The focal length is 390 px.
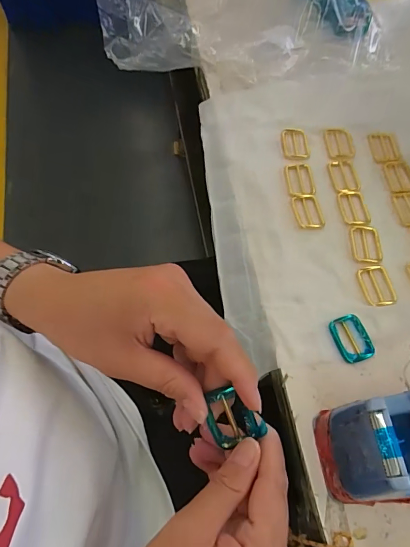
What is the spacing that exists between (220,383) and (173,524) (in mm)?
86

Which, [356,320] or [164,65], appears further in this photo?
[164,65]

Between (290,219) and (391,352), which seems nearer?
(391,352)

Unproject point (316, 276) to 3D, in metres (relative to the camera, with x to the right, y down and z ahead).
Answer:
(0.114, 0.004, 0.390)

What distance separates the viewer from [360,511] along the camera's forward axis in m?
0.284

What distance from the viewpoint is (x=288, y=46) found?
547 millimetres

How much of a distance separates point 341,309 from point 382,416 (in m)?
0.144

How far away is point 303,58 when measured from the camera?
555 millimetres

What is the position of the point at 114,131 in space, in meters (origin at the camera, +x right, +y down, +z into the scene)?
(-0.501, -0.778, 2.288)

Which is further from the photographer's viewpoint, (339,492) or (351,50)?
(351,50)

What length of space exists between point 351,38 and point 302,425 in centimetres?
50.5

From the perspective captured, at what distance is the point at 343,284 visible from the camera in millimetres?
386

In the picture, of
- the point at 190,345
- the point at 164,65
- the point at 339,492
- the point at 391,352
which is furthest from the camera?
the point at 164,65

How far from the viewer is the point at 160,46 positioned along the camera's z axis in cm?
48.9

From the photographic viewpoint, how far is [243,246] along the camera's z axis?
0.415 meters

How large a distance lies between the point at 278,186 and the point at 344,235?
93 mm

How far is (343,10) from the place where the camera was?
21.24 inches

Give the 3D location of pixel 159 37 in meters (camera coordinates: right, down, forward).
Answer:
(-0.049, -0.258, 0.465)

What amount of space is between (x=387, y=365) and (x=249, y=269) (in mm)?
160

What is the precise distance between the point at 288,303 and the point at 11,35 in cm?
216.8

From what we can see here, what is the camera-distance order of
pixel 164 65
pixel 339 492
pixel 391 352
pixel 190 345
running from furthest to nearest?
pixel 164 65 > pixel 391 352 > pixel 339 492 > pixel 190 345

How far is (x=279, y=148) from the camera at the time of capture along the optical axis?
0.475 metres

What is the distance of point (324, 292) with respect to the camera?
1.246ft
